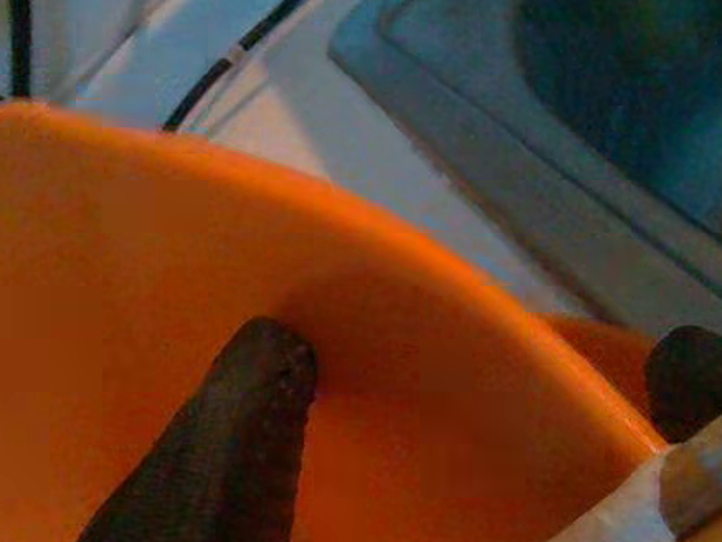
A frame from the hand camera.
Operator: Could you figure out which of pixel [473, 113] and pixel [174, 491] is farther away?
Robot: Pixel [473, 113].
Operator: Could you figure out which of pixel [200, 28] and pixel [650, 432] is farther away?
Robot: Pixel [200, 28].
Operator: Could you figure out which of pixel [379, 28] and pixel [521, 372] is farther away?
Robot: Pixel [379, 28].
